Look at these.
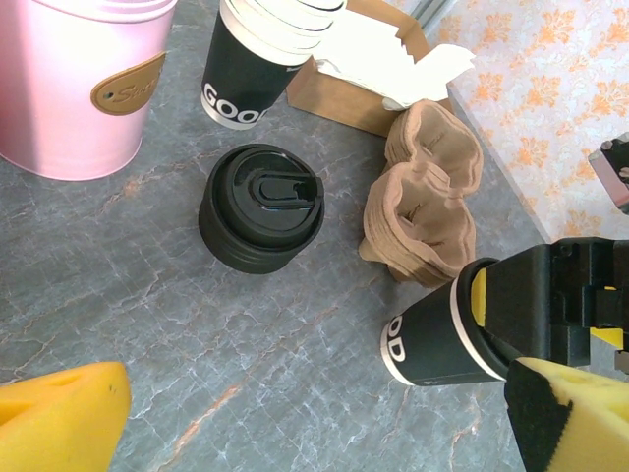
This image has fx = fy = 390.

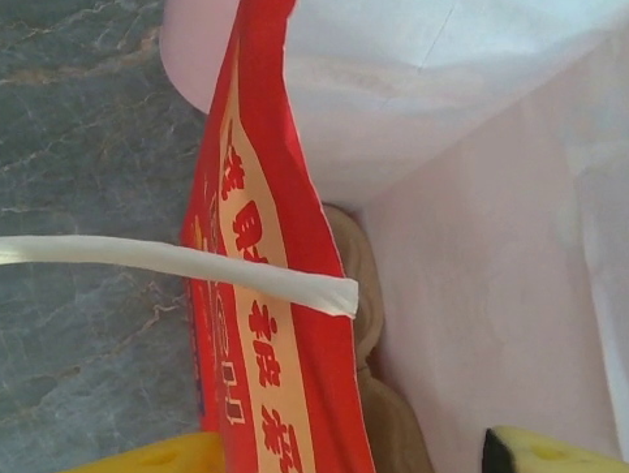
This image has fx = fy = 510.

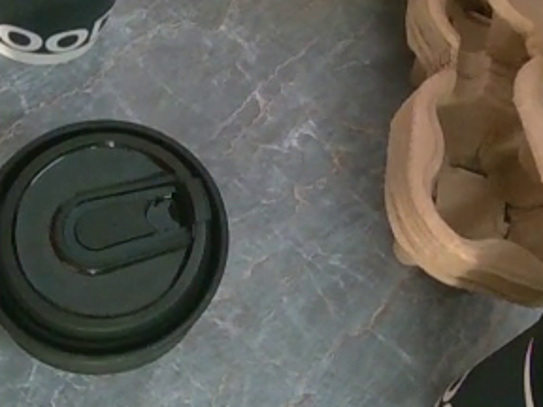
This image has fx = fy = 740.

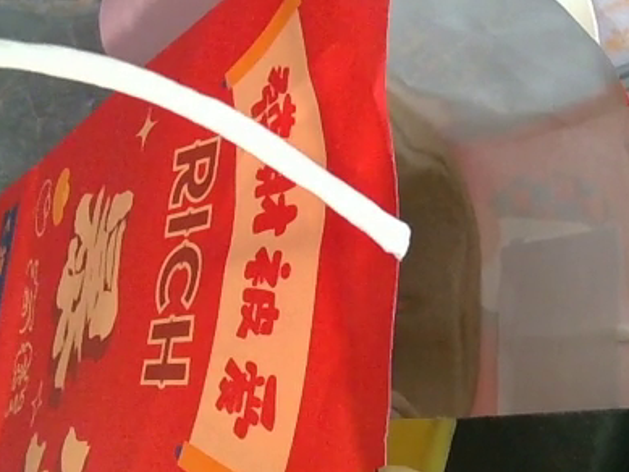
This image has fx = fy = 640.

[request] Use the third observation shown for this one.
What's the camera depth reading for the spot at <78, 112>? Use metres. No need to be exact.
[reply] 0.35
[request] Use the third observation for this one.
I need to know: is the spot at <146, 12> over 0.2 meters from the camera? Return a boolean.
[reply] true
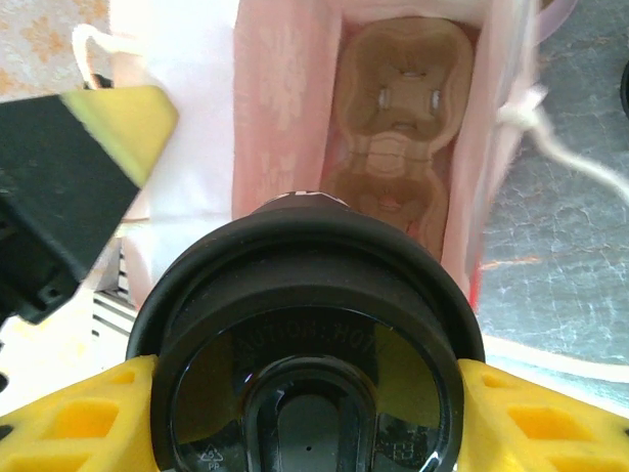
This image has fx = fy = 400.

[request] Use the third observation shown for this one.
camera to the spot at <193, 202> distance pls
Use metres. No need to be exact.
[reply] 0.26
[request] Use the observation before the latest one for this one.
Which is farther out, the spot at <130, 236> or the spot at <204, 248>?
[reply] spot at <130, 236>
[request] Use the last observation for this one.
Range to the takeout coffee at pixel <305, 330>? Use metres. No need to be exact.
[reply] 0.08
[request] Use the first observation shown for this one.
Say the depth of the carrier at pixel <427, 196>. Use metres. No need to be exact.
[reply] 0.38
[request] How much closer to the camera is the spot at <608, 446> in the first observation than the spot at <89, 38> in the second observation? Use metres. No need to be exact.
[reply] 0.28
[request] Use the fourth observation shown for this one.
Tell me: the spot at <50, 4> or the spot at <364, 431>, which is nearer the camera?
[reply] spot at <364, 431>
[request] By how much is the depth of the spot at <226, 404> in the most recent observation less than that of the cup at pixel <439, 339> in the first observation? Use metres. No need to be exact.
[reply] 0.19
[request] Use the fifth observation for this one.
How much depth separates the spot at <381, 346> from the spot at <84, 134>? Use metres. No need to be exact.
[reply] 0.04
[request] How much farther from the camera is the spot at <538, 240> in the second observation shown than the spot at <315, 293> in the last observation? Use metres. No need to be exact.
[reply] 0.12
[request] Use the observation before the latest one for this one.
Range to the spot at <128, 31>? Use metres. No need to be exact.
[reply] 0.36
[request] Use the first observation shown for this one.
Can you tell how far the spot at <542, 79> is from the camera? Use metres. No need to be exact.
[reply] 0.61
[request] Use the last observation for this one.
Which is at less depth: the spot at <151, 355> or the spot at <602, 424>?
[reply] spot at <602, 424>
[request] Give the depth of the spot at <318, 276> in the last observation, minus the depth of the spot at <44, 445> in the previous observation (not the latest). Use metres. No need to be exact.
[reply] -0.12
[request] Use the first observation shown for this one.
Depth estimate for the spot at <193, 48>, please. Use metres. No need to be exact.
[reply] 0.40
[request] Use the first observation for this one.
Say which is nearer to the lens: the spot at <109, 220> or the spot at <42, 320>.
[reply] spot at <42, 320>
